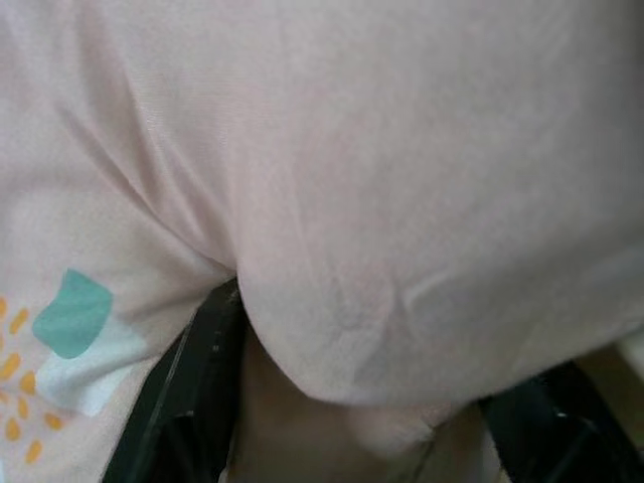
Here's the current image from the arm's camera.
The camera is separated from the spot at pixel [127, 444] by 65 mm.
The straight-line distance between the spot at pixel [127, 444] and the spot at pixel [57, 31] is 84 mm.
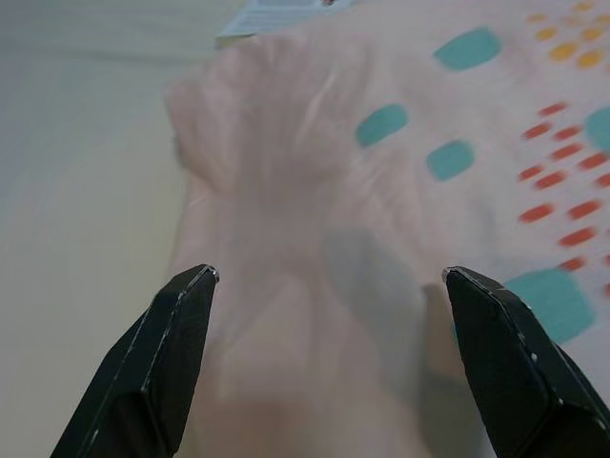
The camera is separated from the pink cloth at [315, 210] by 163 mm.
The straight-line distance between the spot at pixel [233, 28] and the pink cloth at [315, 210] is 421 mm.
